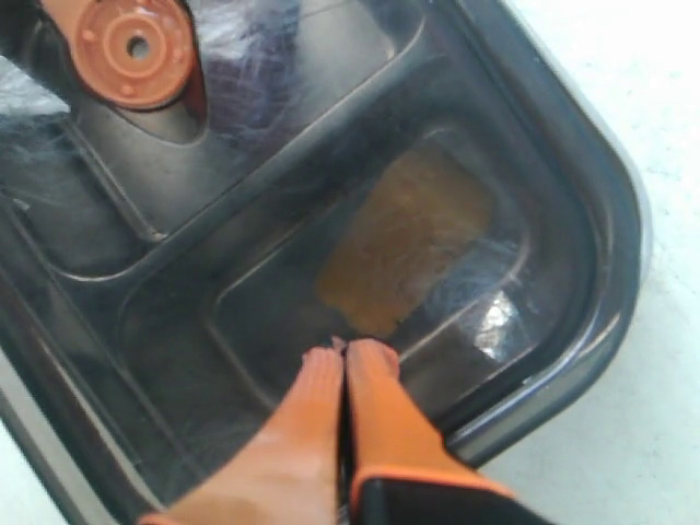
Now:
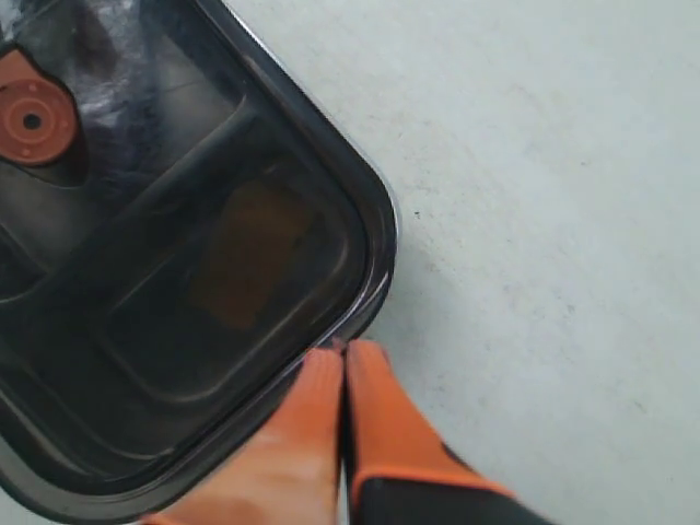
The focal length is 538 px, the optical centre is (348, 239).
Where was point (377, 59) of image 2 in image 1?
out of view
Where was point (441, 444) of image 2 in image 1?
on the gripper
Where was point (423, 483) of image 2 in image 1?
on the gripper
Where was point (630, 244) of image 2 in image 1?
out of view
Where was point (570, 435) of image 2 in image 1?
out of view
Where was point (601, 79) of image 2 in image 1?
out of view
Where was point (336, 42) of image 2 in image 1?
out of view
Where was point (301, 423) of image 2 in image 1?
on the gripper
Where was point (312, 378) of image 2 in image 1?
on the gripper
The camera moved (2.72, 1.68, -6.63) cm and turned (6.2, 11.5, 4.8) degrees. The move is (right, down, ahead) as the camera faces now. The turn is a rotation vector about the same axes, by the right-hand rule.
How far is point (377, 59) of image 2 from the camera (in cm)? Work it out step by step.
In image 1: out of view, so can't triangulate
Estimated depth ~ 27.6 cm
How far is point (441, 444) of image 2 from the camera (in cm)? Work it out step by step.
In image 1: it moves with the camera, so can't triangulate
Estimated depth ~ 7.8 cm
